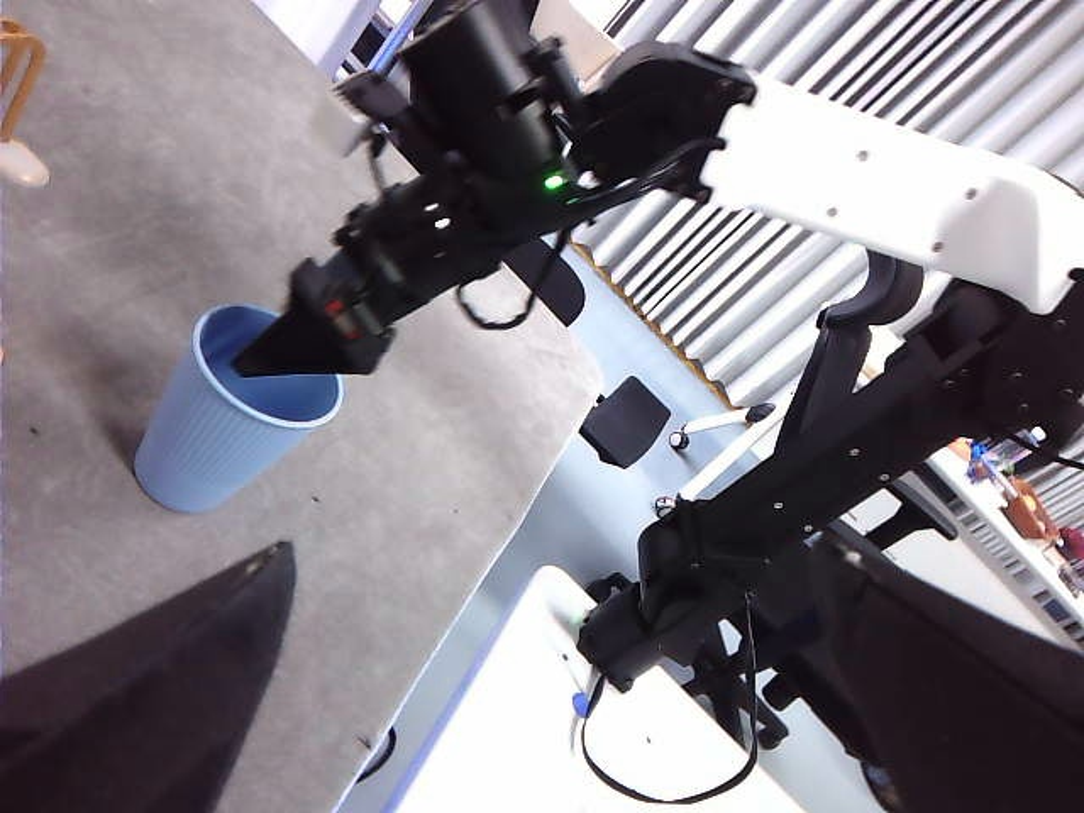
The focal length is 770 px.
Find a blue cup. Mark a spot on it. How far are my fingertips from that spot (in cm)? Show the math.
Where the fingertips would meet: pixel (554, 562), depth ≈ 13.3 cm
Blue cup: pixel (221, 427), depth ≈ 39.0 cm
Forward = object depth - fingertip depth = 39.0 - 13.3 = 25.7 cm
Right of the fingertips ≈ -16.8 cm
Down from the fingertips ≈ -1.7 cm
Total distance = √(forward² + right² + down²) = √(25.7² + (-16.8)² + (-1.7)²) = 30.8 cm
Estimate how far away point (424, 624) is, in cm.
51.3
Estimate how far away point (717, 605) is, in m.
0.545
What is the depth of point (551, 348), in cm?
90.6
